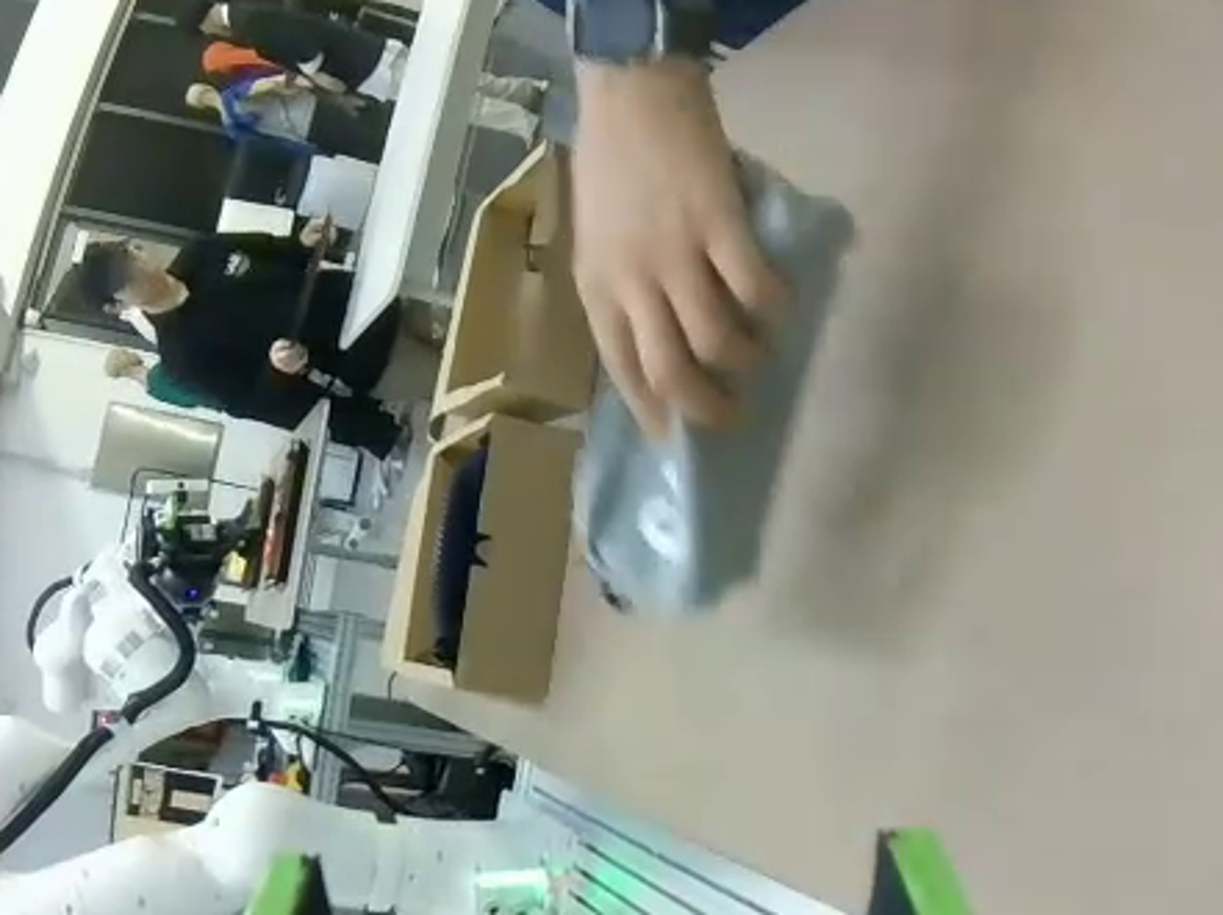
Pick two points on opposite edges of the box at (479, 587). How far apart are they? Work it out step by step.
Real size: about 23.7 cm
Opposite edges: (461, 690), (509, 417)
Size in the image = sqrt((509 - 461)^2 + (690 - 417)^2) = 277 px
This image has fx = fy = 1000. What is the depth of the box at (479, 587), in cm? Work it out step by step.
Depth = focal length * real size / size in the image = 1000 * 23.7 / 277 = 85.6 cm
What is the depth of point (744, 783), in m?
0.571
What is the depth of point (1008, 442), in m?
0.421
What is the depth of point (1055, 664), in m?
0.379
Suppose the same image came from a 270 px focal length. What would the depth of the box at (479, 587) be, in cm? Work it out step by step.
Depth = focal length * real size / size in the image = 270 * 23.7 / 277 = 23.1 cm
